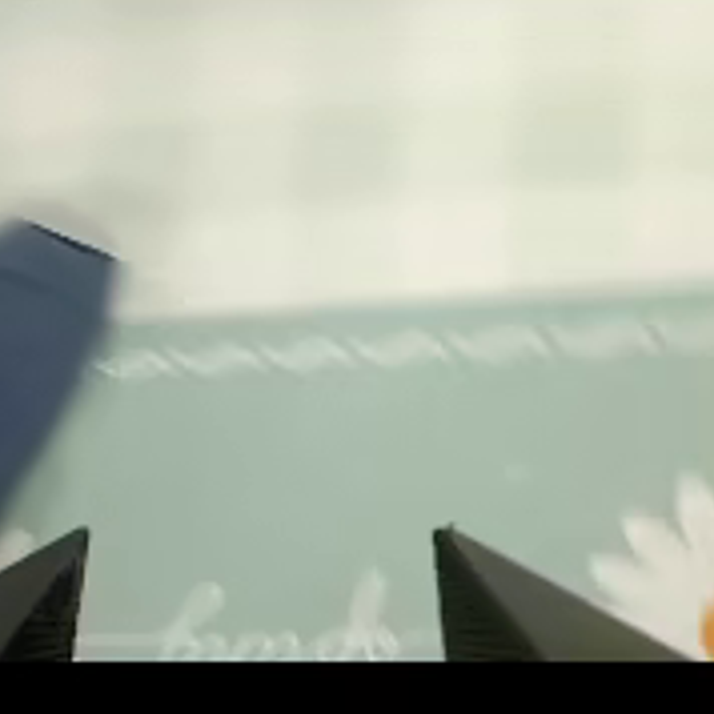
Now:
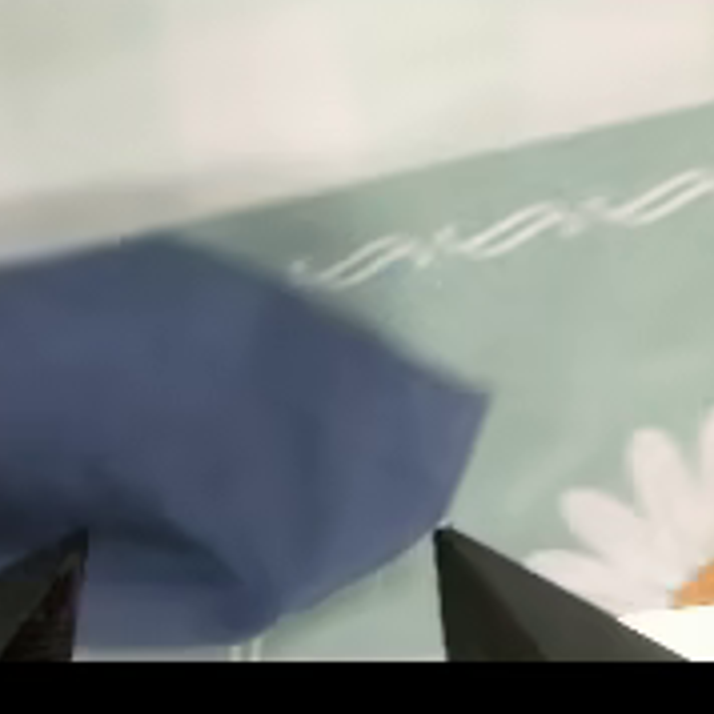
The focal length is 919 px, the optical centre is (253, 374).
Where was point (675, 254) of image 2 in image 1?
out of view
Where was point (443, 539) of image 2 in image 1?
on the gripper
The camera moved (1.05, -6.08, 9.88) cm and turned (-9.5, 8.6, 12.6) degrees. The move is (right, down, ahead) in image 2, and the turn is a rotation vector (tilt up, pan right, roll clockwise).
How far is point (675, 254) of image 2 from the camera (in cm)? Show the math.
Match in image 1: out of view, so can't triangulate
Estimated depth ~ 22.8 cm
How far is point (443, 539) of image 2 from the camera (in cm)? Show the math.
Match in image 1: it moves with the camera, so can't triangulate
Estimated depth ~ 19.1 cm
